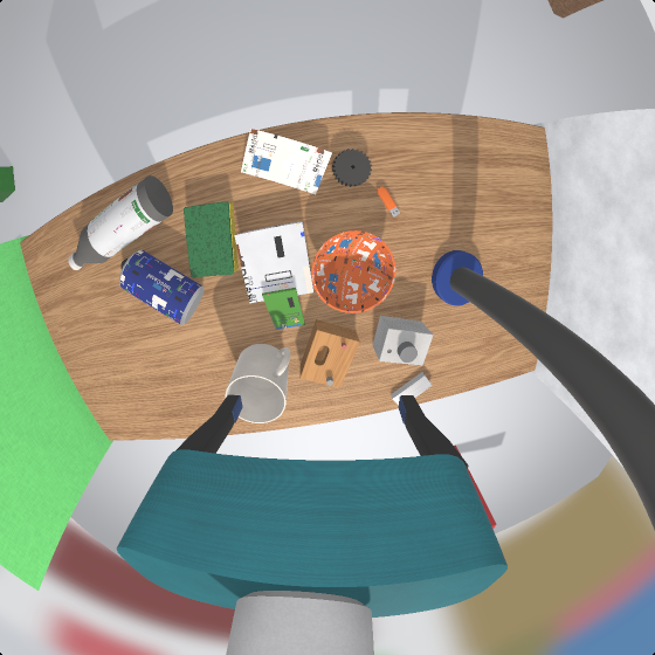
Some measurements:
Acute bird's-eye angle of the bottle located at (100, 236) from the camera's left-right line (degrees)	21
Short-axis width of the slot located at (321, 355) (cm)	1.6
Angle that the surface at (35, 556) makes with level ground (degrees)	90
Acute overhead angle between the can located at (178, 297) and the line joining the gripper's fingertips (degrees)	35
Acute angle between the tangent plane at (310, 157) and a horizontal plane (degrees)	28
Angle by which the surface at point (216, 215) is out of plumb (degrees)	90
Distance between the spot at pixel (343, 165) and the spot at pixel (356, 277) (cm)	16.5
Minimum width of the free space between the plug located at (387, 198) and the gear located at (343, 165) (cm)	2.1
